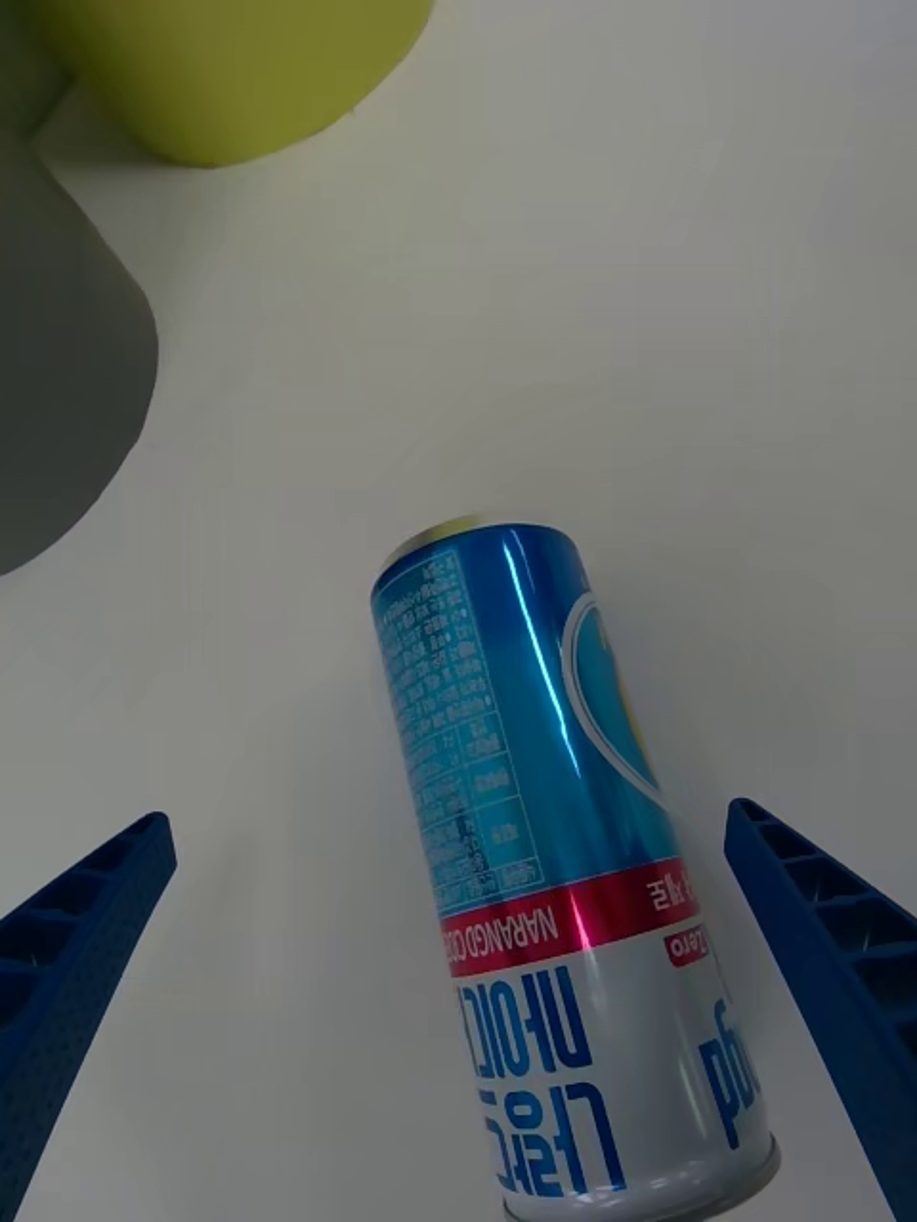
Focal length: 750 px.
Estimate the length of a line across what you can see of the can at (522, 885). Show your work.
Real size: about 5.0 cm
Opposite edges: (437, 910), (676, 841)
Apparent size = sqrt((676 - 437)^2 + (910 - 841)^2) = 249 px
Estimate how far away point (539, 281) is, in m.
0.245
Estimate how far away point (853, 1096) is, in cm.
9.9
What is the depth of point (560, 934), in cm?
13.4
